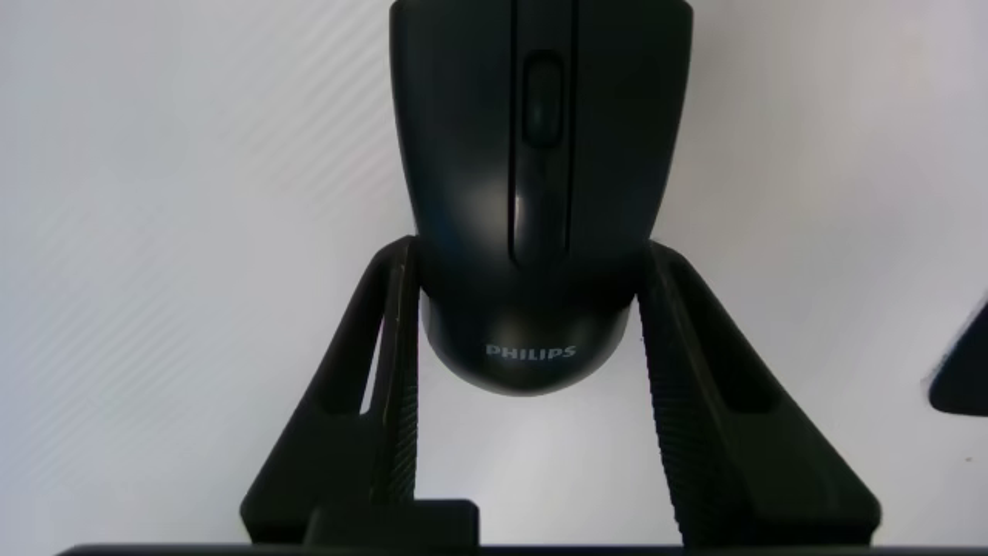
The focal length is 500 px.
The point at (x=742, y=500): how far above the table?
It's 12.1 cm up.
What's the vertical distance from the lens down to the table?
It's 16.4 cm up.
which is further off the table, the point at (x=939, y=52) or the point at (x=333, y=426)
The point at (x=333, y=426) is higher.
